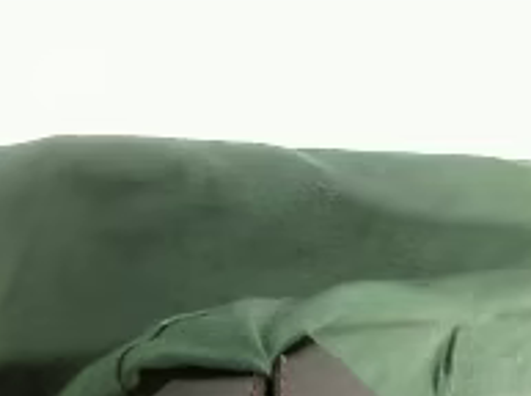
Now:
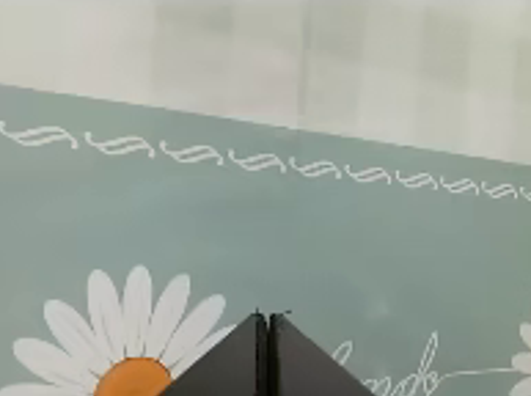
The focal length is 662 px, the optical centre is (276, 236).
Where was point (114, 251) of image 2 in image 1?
out of view
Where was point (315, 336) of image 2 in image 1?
out of view
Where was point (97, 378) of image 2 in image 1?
out of view
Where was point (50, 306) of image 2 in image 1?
out of view
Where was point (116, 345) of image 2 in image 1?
out of view
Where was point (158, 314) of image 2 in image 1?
out of view
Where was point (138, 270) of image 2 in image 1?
out of view
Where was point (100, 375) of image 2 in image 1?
out of view
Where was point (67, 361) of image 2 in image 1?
out of view
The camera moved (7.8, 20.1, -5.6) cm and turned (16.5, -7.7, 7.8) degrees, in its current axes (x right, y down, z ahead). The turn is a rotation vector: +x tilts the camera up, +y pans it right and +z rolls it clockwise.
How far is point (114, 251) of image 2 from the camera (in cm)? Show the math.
In image 1: out of view, so can't triangulate
Depth by eye ≈ 29.2 cm
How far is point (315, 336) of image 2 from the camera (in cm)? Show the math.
In image 1: out of view, so can't triangulate
Depth by eye ≈ 35.0 cm
